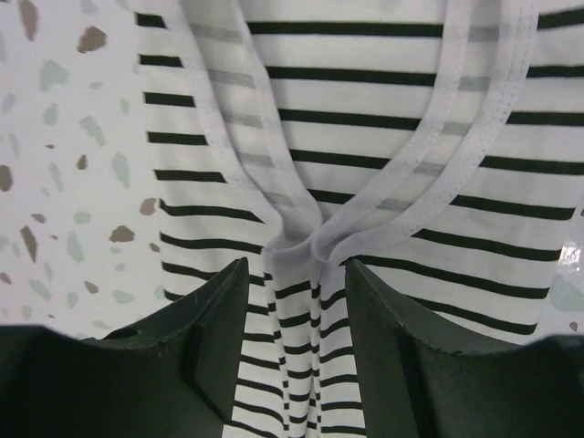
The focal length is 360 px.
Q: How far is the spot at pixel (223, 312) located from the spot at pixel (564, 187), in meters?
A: 0.145 meters.
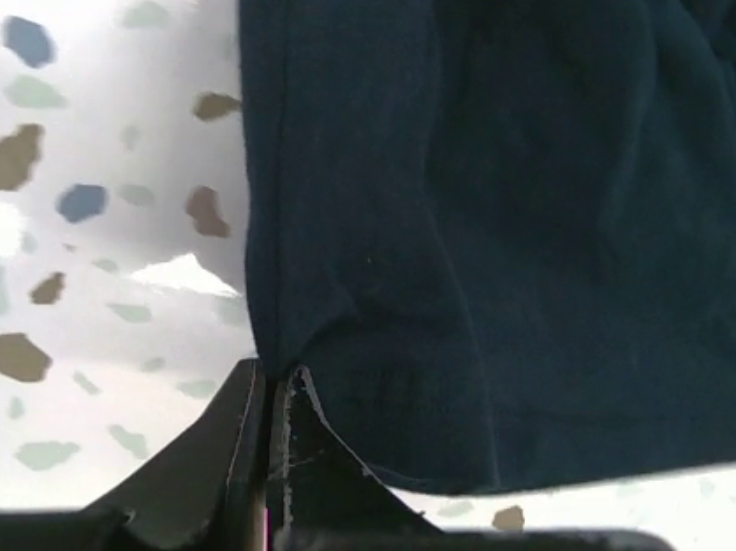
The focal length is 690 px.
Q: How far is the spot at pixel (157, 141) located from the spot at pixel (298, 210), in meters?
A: 0.051 meters.
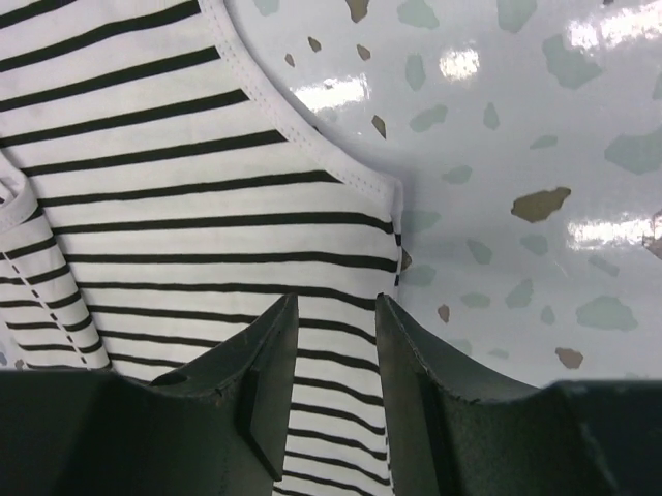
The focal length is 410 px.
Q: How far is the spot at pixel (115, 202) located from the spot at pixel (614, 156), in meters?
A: 0.232 meters.
